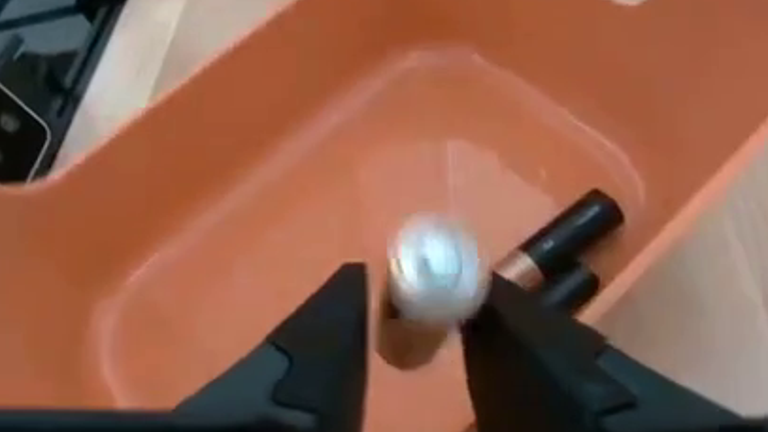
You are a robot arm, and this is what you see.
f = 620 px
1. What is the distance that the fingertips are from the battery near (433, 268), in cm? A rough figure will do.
3cm
